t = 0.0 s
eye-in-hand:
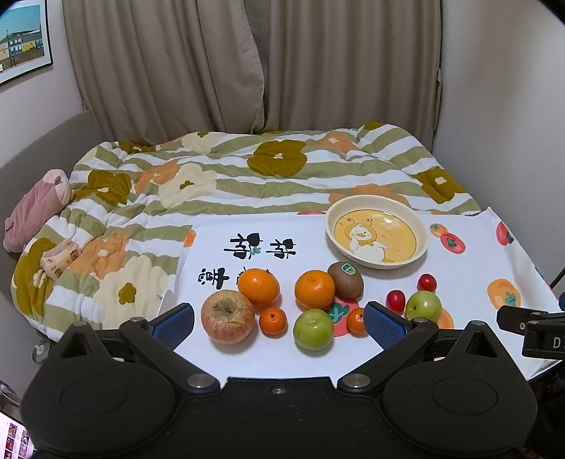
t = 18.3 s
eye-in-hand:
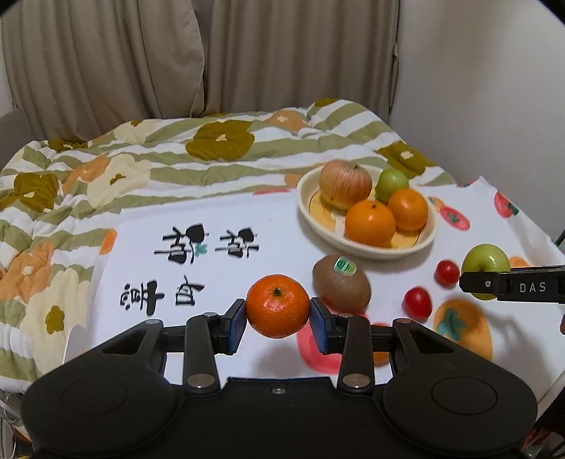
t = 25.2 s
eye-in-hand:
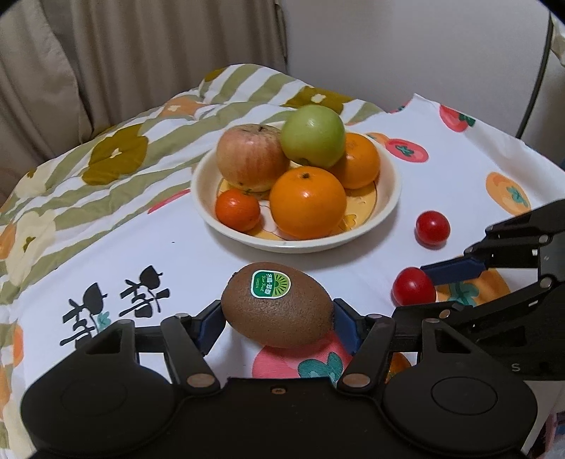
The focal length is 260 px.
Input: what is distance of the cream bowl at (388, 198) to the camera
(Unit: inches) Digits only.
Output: 8.4
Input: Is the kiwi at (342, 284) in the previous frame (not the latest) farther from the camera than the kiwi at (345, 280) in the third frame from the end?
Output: No.
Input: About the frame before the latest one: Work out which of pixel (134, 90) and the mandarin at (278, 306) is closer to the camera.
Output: mandarin at (278, 306)
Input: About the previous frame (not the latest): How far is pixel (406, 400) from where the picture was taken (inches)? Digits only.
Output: 1.9
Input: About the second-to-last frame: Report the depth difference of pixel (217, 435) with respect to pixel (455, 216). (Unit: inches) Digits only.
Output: -13.1
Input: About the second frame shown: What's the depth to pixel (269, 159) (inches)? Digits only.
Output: 32.7
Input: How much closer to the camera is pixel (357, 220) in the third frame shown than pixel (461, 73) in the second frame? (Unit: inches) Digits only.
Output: 19.5
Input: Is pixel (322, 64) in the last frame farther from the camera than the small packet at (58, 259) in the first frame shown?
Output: Yes.
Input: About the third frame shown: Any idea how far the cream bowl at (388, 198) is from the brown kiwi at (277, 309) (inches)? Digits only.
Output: 5.8
